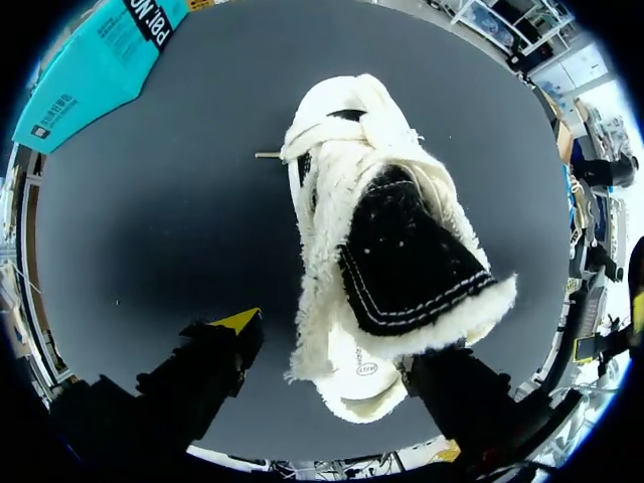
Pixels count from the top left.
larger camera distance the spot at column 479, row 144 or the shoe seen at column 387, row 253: The spot at column 479, row 144.
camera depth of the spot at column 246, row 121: 6.2 inches.
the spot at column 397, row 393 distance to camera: 4.9 inches.
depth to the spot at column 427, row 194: 3.3 inches.
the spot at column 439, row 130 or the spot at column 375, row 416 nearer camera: The spot at column 375, row 416.
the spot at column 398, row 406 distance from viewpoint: 6.8 inches.
